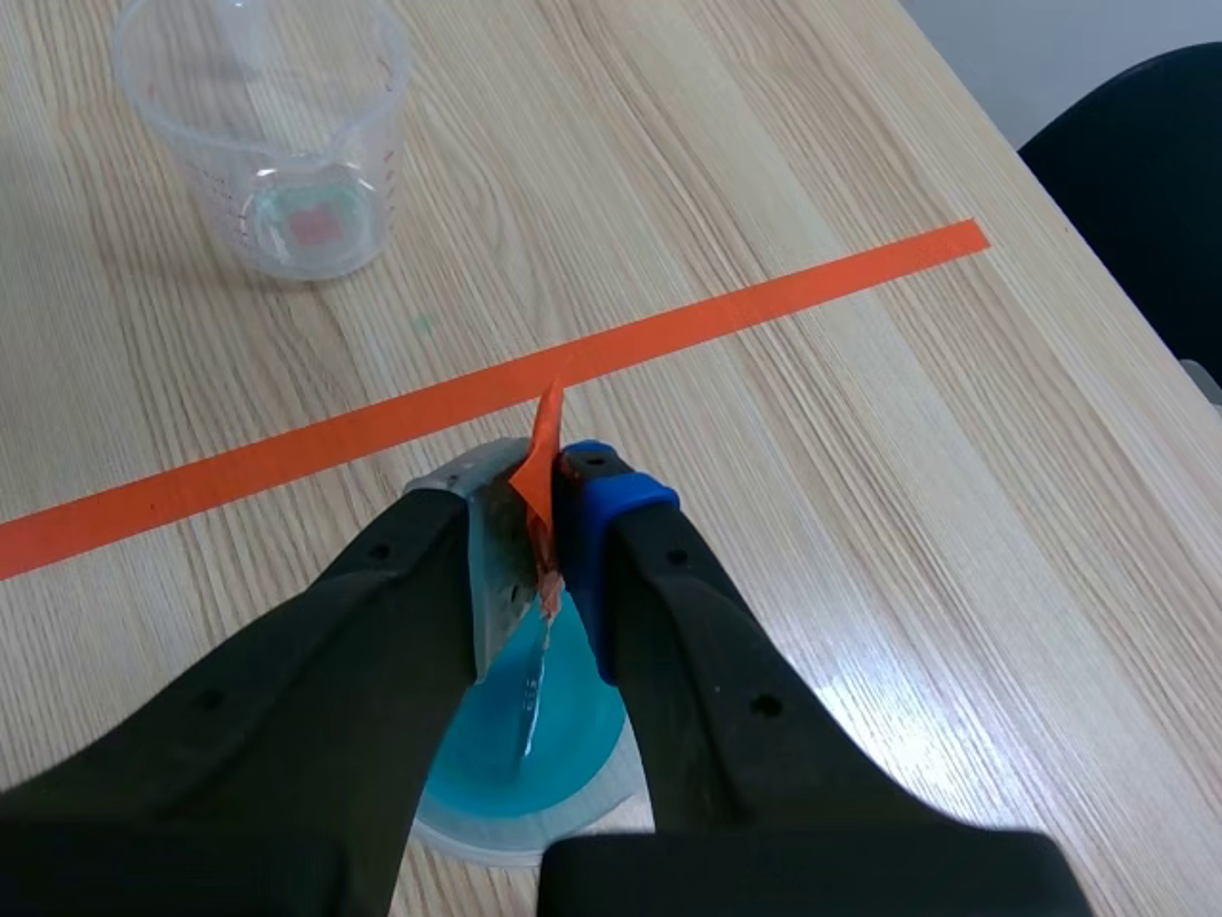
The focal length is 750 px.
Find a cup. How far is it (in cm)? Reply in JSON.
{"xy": [273, 96], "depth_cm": 33.5}
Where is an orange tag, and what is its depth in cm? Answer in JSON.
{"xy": [531, 478], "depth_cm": 11.1}
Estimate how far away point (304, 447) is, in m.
0.292
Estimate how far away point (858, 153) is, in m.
0.419
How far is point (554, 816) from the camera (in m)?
0.252
